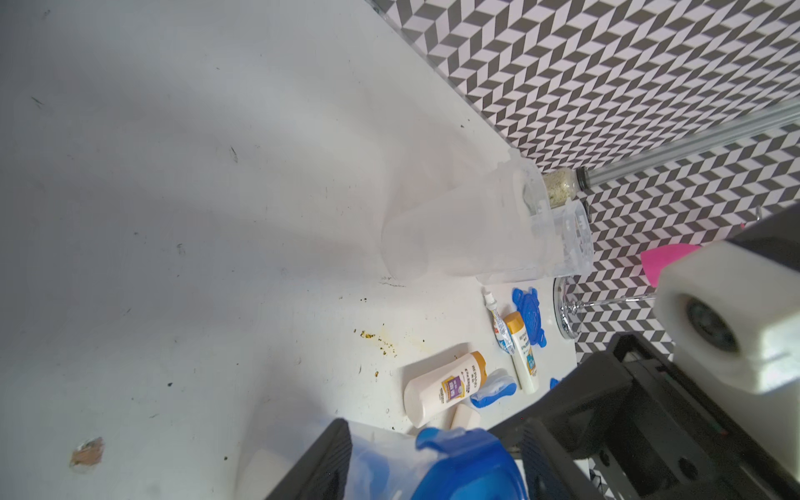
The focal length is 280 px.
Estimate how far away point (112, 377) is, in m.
0.136
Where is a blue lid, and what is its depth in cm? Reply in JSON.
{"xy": [526, 301], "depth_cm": 51.3}
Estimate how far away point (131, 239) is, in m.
0.149
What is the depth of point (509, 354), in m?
0.455
